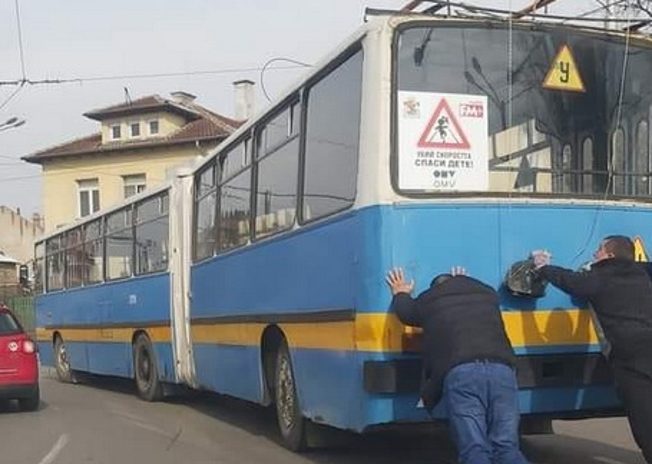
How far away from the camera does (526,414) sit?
727 centimetres

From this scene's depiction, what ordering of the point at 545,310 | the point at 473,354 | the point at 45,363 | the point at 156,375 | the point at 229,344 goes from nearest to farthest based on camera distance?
1. the point at 473,354
2. the point at 545,310
3. the point at 229,344
4. the point at 156,375
5. the point at 45,363

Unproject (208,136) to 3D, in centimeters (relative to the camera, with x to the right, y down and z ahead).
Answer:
(-554, -449, 4754)

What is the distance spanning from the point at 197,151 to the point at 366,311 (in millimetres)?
41561

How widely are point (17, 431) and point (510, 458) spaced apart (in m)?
7.54

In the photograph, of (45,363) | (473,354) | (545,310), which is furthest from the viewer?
(45,363)

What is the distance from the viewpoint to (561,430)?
10.8 metres

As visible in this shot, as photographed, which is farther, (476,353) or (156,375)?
(156,375)

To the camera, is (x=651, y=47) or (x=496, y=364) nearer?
(x=496, y=364)

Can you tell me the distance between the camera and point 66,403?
50.4 feet

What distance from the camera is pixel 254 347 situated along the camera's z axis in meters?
9.85

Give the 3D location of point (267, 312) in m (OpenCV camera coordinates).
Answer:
(-0.54, 0.74, 9.31)

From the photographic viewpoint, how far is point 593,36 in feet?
25.2

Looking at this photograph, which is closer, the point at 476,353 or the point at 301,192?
the point at 476,353

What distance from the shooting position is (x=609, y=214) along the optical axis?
750 centimetres

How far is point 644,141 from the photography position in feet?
25.6

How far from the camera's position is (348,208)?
7.35 meters

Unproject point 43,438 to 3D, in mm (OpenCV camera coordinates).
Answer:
(-3082, 2259, 11065)

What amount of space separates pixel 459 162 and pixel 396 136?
0.50 m

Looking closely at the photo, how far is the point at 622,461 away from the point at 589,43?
3.55 meters

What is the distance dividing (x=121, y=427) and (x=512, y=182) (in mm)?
6535

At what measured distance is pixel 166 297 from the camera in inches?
534

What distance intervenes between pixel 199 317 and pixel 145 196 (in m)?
3.62
